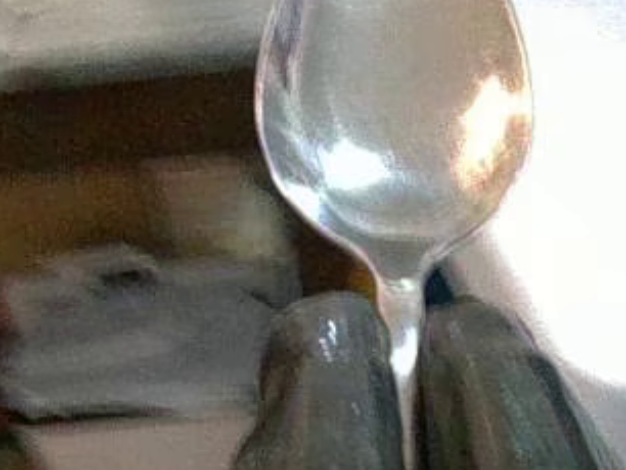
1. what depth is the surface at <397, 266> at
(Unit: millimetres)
113 millimetres
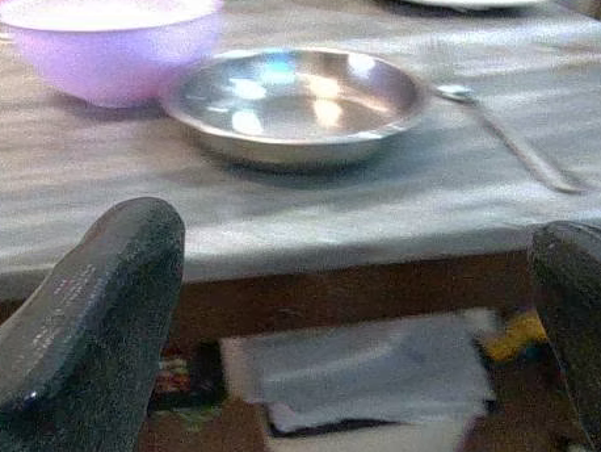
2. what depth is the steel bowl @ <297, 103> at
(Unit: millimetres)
359 millimetres
